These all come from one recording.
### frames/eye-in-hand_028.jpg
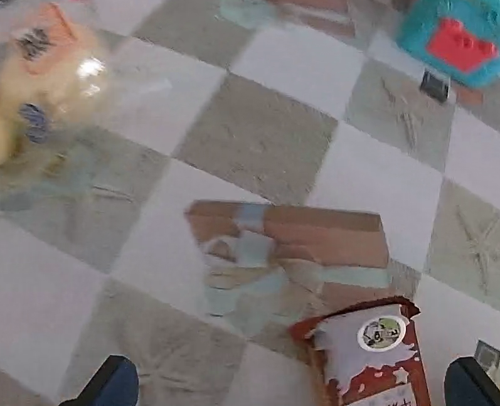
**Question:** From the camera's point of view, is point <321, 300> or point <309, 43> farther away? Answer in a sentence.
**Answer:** Of point <309, 43> and point <321, 300>, the camera is farther from point <309, 43>.

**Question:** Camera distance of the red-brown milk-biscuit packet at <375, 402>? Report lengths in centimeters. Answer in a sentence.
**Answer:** The camera is separated from the red-brown milk-biscuit packet at <375, 402> by 12.6 cm.

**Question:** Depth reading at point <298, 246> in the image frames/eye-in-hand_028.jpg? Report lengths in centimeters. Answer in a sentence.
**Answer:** The camera sees point <298, 246> in the image frames/eye-in-hand_028.jpg at a depth of 17.2 cm.

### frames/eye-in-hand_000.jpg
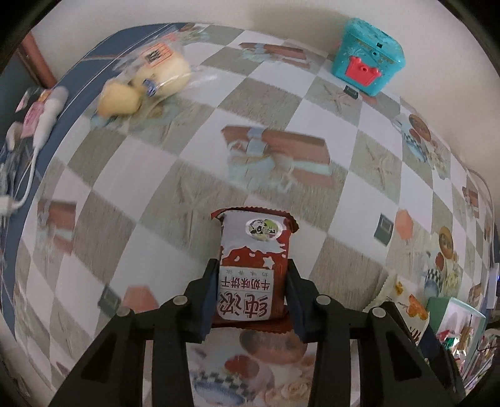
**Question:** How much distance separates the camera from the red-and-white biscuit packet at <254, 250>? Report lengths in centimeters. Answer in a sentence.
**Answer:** The estimated depth of the red-and-white biscuit packet at <254, 250> from the camera is 10.6 cm.

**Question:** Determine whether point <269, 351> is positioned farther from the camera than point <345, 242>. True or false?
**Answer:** false

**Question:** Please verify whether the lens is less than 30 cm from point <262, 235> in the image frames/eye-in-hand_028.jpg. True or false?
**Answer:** true

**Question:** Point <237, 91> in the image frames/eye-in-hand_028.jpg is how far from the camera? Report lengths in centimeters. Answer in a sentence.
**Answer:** Point <237, 91> in the image frames/eye-in-hand_028.jpg lies at roughly 19.9 cm from the camera.

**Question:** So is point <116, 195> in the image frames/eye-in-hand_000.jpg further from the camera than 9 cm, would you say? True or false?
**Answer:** true

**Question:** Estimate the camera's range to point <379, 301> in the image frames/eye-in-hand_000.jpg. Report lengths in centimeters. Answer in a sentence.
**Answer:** From where the picture was taken, point <379, 301> in the image frames/eye-in-hand_000.jpg is about 11.6 cm away.

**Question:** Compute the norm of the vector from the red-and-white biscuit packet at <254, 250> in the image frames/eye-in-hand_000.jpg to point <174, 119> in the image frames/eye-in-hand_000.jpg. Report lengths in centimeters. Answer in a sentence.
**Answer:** The actual distance between the red-and-white biscuit packet at <254, 250> in the image frames/eye-in-hand_000.jpg and point <174, 119> in the image frames/eye-in-hand_000.jpg is close to 13.8 cm.

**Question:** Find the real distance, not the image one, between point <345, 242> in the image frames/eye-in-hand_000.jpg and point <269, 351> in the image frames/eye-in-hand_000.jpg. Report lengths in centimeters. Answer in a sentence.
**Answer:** From point <345, 242> in the image frames/eye-in-hand_000.jpg to point <269, 351> in the image frames/eye-in-hand_000.jpg it is 10.2 cm.

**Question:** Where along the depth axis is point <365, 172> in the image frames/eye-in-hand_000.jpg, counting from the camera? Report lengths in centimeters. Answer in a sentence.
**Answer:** The distance between the lens and point <365, 172> in the image frames/eye-in-hand_000.jpg is 15.3 cm.

